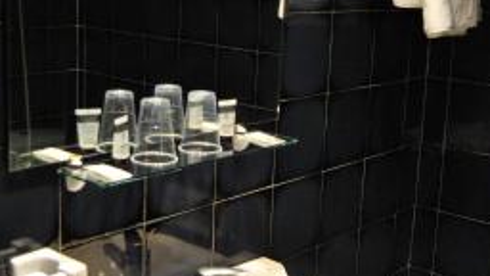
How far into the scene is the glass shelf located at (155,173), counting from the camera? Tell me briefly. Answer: It's about 1.76 m away.
